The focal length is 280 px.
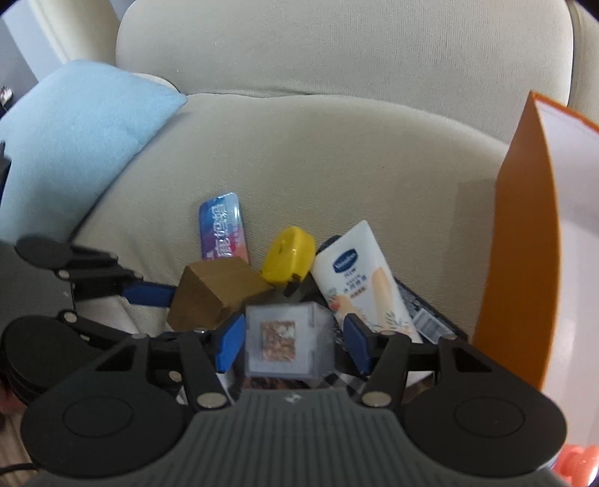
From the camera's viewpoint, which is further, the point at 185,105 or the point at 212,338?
the point at 185,105

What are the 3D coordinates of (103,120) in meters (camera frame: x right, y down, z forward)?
(-0.308, -0.209, 0.310)

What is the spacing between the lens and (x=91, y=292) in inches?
5.87

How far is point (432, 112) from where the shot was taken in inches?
12.68

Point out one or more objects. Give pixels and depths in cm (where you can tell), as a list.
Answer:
- white Vaseline tube (359, 285)
- clear plastic cube (285, 341)
- light blue pillow (75, 142): 28.6 cm

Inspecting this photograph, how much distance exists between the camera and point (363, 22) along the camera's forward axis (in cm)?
27.8

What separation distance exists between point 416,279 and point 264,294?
115 millimetres

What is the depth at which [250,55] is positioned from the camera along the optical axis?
375 mm

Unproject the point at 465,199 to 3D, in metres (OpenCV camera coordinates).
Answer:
(0.152, -0.053, 0.226)

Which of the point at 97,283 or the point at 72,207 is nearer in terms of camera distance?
the point at 97,283

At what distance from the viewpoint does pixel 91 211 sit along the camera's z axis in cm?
33.8

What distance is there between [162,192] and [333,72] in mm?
295

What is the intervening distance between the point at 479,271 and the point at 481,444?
7.44 inches

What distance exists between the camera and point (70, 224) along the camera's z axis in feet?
1.043

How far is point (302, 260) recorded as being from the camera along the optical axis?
192mm

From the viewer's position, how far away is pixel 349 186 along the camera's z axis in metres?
0.256

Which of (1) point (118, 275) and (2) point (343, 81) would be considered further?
(2) point (343, 81)

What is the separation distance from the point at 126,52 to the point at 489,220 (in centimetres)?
80.1
